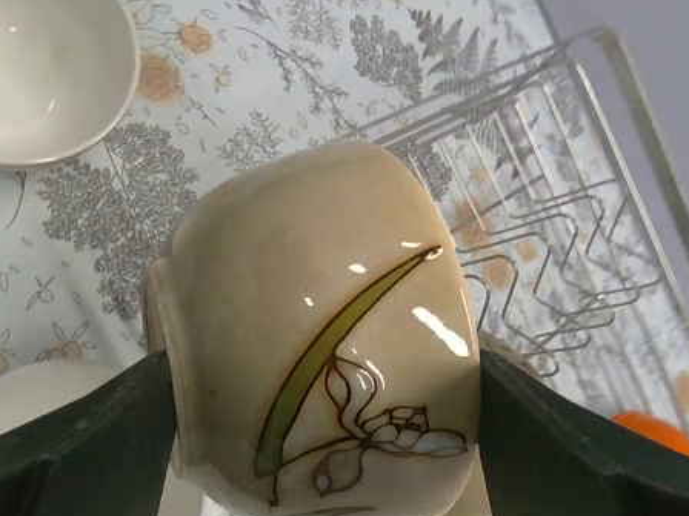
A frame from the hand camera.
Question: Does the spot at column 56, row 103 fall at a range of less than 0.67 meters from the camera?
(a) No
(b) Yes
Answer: b

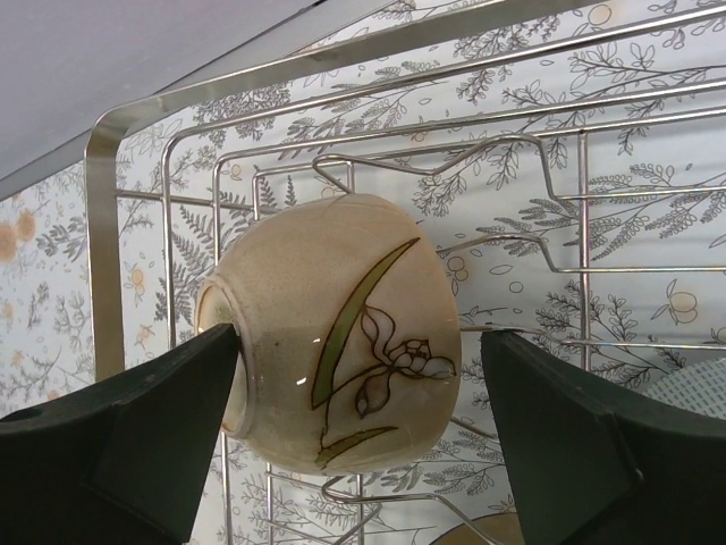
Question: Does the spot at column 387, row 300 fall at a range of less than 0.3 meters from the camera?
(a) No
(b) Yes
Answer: b

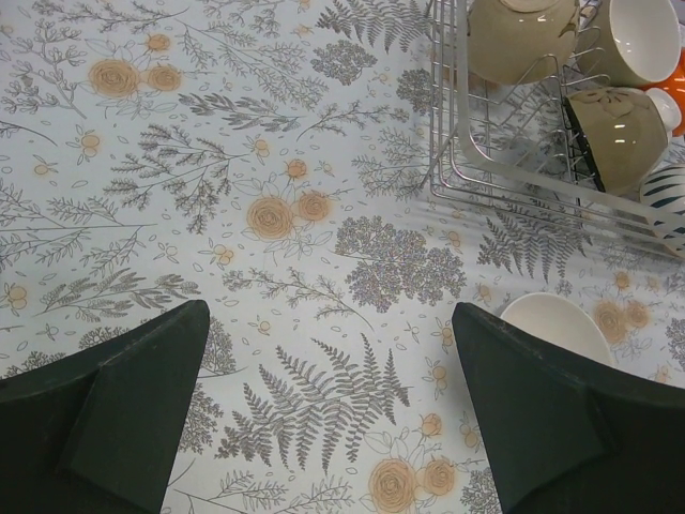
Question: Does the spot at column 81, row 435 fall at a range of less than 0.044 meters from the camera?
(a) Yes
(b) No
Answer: b

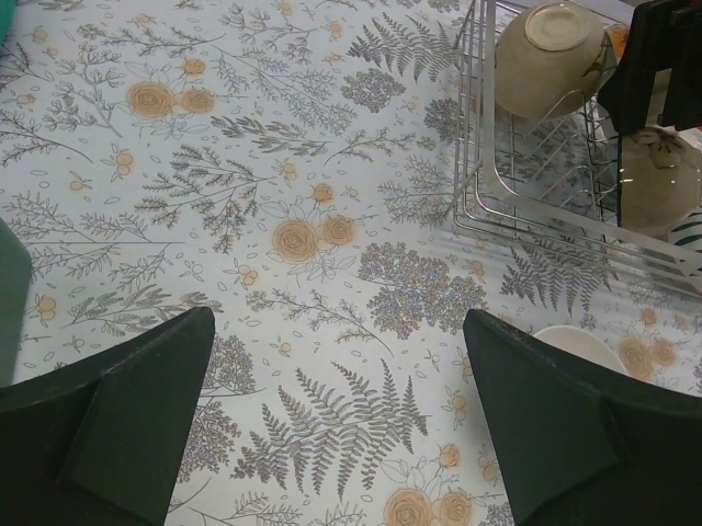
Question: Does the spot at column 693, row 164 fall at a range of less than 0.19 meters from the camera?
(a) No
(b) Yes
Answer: a

